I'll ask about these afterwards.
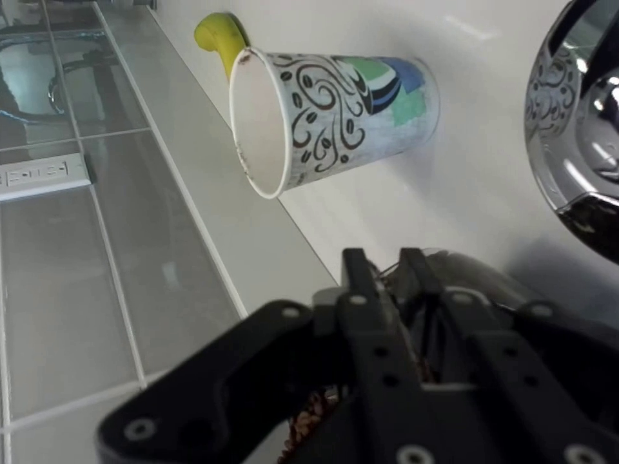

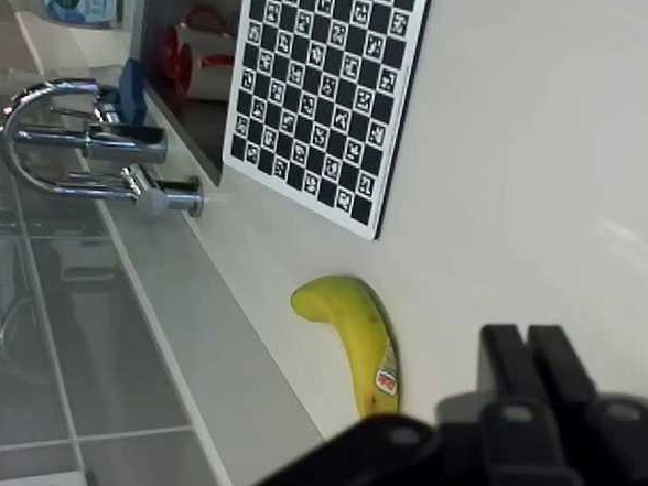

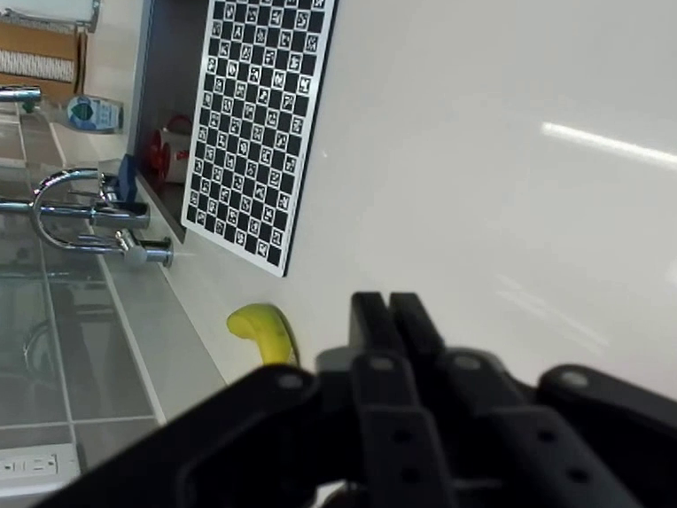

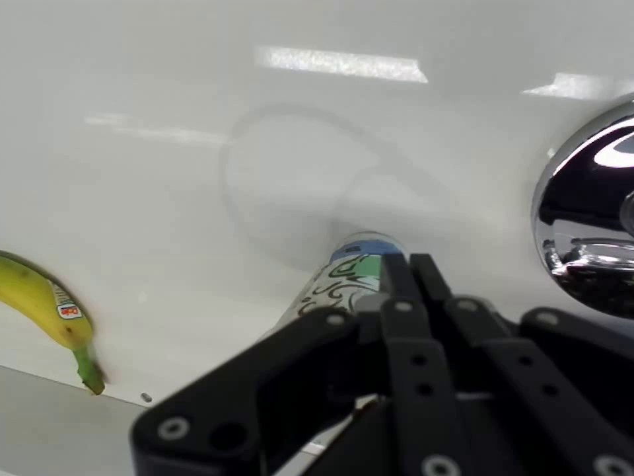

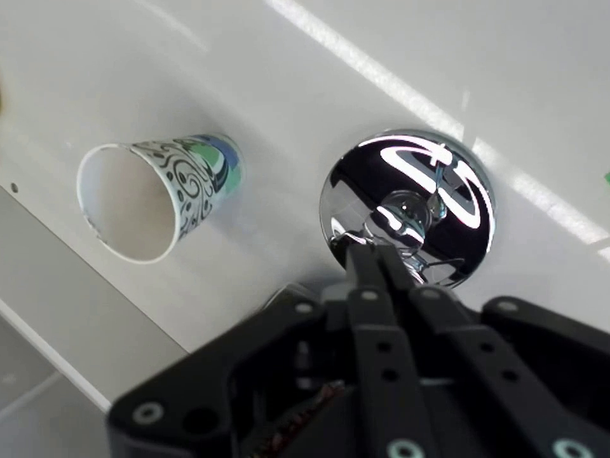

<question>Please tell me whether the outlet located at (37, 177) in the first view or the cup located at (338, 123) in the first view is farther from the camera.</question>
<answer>the outlet</answer>
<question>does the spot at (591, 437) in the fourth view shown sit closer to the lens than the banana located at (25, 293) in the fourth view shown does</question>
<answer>yes</answer>
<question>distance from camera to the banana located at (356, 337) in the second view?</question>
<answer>approx. 24.1 inches</answer>
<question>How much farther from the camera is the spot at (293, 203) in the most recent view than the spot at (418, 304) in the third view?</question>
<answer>9.3 inches</answer>
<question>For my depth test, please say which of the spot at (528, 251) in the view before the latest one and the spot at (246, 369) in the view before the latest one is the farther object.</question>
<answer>the spot at (528, 251) in the view before the latest one</answer>
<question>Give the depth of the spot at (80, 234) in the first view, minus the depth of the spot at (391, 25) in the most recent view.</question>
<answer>8.3 inches</answer>
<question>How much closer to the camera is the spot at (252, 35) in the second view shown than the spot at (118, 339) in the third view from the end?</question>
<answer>8.9 inches</answer>
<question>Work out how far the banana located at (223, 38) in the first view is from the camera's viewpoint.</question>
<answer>approx. 22.0 inches</answer>
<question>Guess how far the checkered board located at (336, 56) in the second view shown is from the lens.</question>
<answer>approx. 25.5 inches</answer>
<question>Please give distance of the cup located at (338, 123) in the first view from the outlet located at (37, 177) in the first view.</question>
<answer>approx. 19.0 inches</answer>
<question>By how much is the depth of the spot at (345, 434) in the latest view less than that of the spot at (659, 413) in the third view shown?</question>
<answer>1.3 inches</answer>
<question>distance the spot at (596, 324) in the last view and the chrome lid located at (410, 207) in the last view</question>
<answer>approx. 6.0 inches</answer>
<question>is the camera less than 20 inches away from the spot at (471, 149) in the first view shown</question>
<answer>yes</answer>
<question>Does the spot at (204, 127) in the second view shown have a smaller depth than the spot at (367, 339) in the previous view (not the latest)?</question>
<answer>no</answer>
